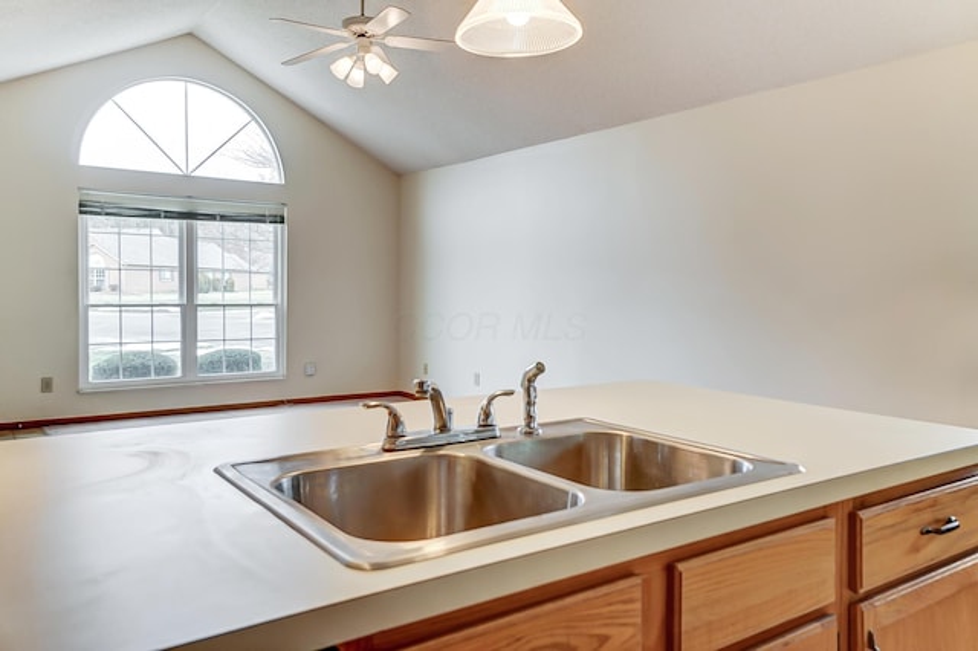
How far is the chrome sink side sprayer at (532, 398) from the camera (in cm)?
162.9
